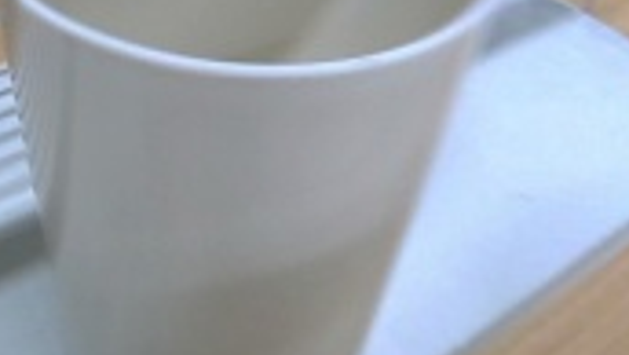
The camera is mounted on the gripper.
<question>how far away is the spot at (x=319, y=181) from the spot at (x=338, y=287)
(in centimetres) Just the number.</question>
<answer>2.9</answer>
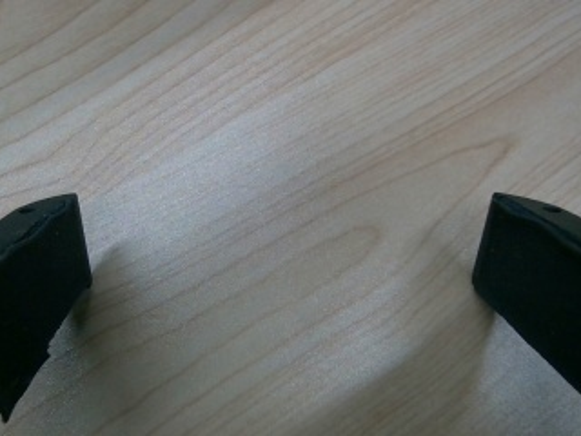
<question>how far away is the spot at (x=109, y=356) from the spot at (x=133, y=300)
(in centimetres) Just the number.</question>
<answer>1.4</answer>
